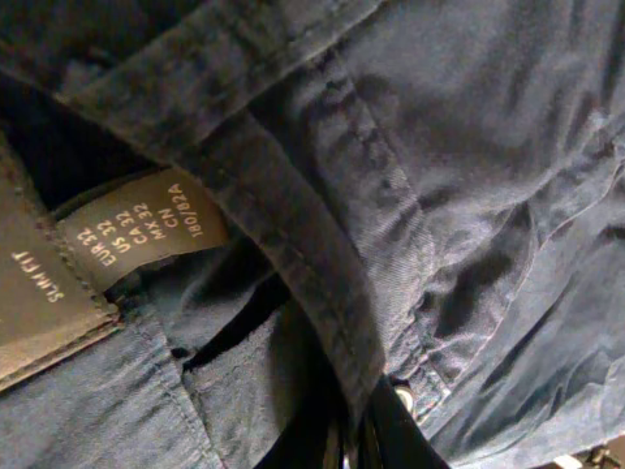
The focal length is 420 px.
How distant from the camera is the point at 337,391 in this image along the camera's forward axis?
0.272ft

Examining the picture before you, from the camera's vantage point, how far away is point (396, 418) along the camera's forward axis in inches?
2.57

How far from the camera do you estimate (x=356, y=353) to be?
0.089 metres

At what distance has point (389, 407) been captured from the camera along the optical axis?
69mm

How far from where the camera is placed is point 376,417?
6.6cm

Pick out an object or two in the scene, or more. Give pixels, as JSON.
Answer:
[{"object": "pale size tag", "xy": [141, 227]}, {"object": "fabric", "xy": [478, 196]}, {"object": "metal button", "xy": [402, 396]}]
